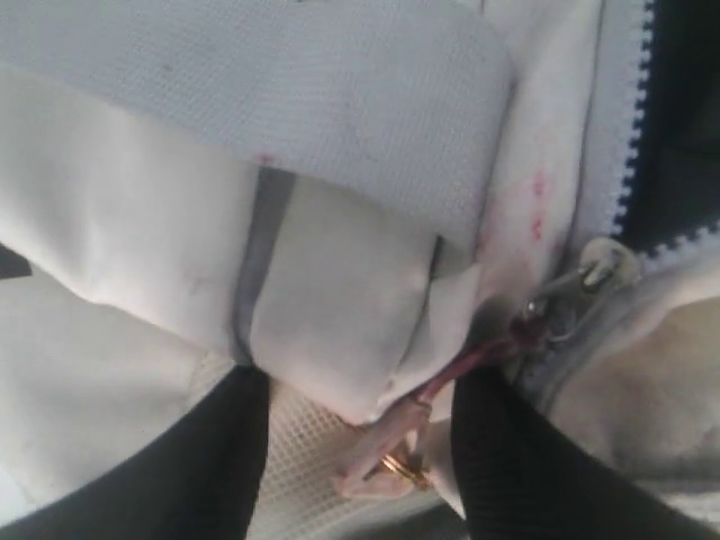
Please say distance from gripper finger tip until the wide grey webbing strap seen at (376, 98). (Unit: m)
0.062 metres.
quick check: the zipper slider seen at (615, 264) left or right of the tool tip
Right.
